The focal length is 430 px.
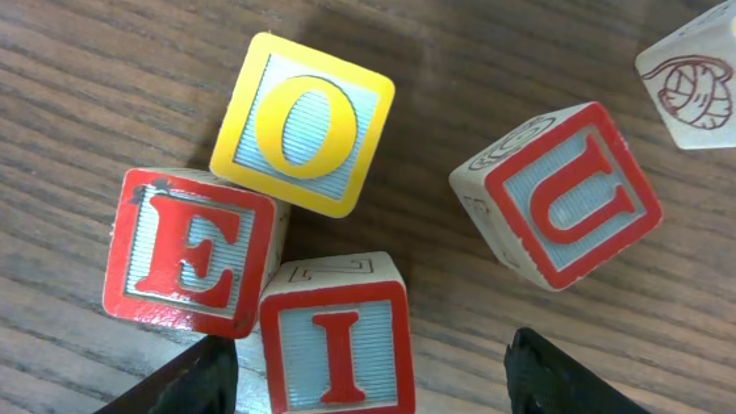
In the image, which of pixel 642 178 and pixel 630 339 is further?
pixel 630 339

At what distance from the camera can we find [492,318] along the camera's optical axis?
0.394ft

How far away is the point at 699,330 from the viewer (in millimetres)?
124

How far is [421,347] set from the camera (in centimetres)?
12.0

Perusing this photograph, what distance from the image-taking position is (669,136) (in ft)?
0.39

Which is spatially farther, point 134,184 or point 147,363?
point 147,363

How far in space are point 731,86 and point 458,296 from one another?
8.0 cm

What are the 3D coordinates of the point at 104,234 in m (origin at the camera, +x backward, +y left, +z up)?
(-0.113, 0.070, -0.007)

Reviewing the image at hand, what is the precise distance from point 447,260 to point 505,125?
0.04 meters

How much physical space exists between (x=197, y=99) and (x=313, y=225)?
45mm

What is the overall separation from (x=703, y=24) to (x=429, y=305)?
0.311 feet

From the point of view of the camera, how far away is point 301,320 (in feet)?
0.28

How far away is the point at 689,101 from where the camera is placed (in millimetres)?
106

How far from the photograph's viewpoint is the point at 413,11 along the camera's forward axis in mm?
112

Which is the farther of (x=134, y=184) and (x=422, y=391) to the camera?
(x=422, y=391)

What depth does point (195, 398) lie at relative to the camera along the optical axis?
0.08 metres

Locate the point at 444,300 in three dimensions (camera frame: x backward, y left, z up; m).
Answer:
(-0.119, -0.021, -0.026)

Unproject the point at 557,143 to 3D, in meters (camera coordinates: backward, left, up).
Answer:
(-0.086, -0.039, 0.013)

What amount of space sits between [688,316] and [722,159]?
0.05 meters

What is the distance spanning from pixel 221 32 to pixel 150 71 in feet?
0.07

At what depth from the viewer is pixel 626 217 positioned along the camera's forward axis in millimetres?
88
